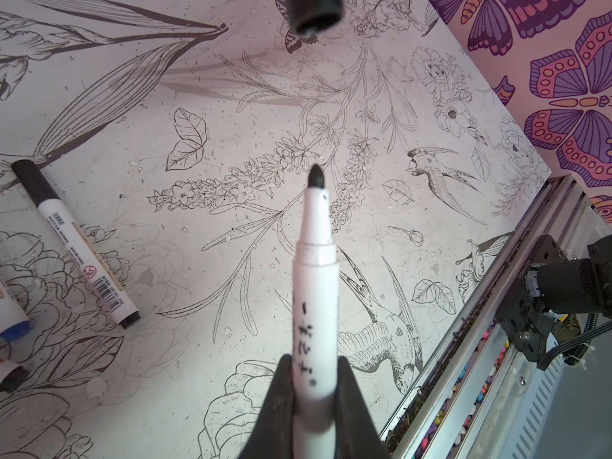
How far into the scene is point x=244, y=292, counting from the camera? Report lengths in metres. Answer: 0.231 m
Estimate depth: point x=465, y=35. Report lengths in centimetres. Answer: 53.4 cm
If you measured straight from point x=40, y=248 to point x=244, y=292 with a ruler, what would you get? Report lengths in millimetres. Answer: 147 mm
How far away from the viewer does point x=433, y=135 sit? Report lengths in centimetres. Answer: 39.2 cm
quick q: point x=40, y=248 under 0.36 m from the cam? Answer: yes
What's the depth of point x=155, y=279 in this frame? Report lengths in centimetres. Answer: 21.0 cm
